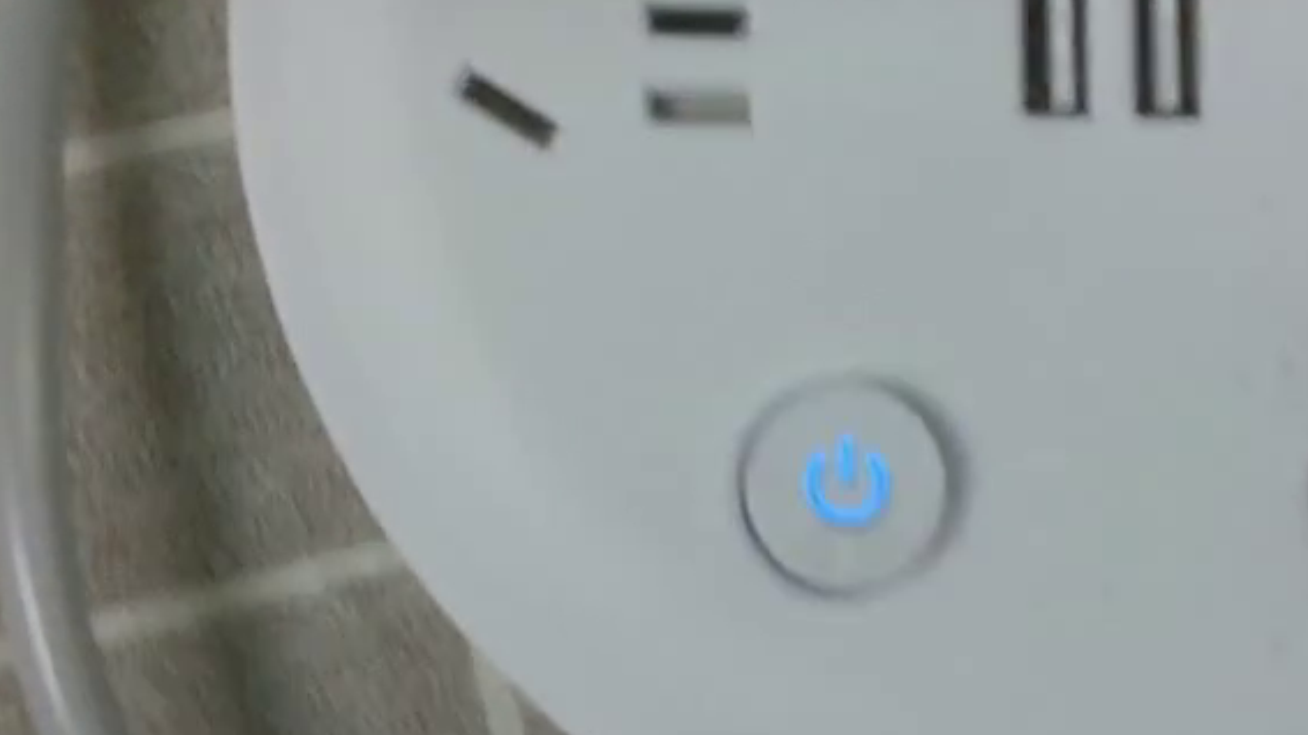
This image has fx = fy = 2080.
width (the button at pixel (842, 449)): 1.5 centimeters.
